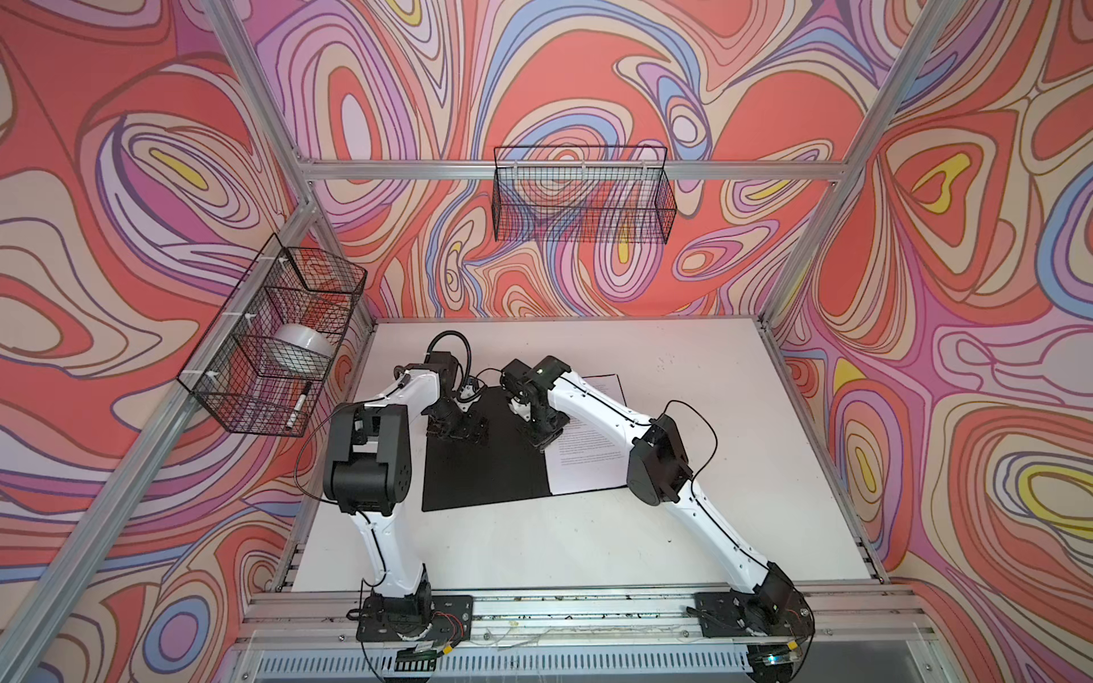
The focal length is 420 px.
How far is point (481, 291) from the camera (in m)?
1.21
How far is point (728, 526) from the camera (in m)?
0.67
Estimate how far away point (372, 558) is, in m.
0.59
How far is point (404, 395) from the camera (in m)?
0.61
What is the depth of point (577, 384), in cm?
71.2
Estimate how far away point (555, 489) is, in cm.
89.8
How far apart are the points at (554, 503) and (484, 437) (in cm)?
21.2
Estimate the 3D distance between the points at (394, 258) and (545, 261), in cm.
40.4
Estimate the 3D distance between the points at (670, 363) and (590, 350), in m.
0.25
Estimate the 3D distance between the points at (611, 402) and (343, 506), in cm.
41.2
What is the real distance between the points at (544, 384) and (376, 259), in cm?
68.0
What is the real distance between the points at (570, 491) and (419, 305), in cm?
70.9
